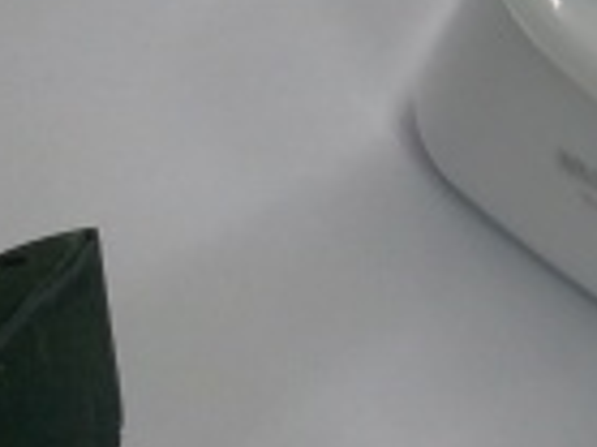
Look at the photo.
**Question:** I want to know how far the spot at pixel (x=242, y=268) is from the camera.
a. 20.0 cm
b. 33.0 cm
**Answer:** a

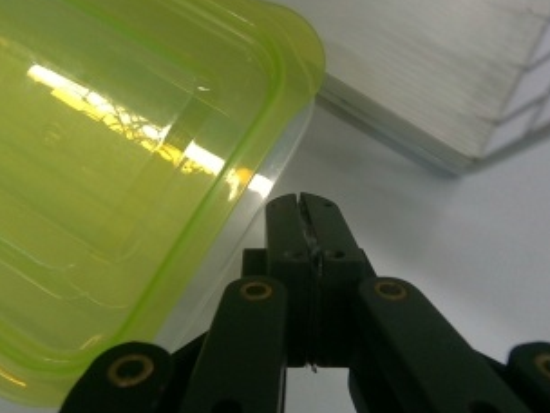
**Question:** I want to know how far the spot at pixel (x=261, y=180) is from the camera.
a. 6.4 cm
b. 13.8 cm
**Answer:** b

